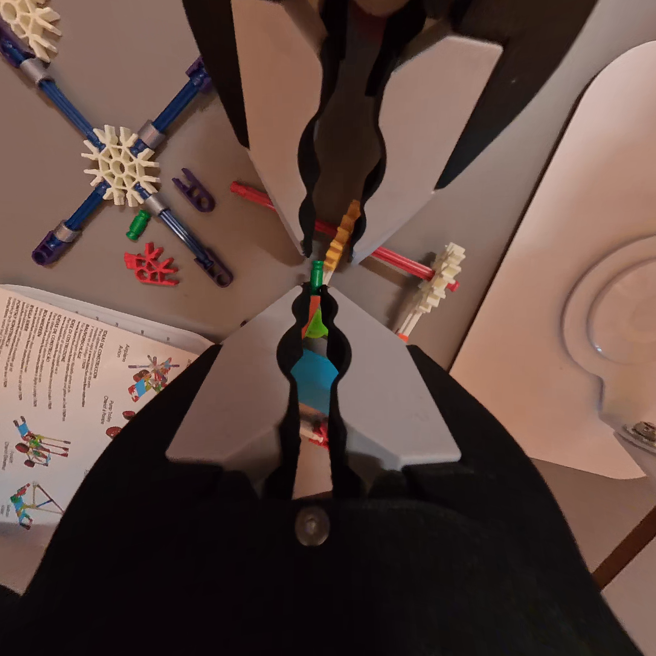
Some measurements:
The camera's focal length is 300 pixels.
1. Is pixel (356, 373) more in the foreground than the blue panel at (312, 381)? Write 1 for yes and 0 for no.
1
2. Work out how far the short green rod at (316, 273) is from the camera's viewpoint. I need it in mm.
148 millimeters.
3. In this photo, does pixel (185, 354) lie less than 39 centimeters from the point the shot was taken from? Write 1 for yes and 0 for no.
1
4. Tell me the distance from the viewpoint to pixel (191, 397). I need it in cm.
7.6 centimeters.
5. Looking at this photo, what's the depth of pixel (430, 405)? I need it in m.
It's roughly 0.078 meters from the lens.
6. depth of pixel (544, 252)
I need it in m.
Pixel (544, 252) sits about 0.171 meters away.
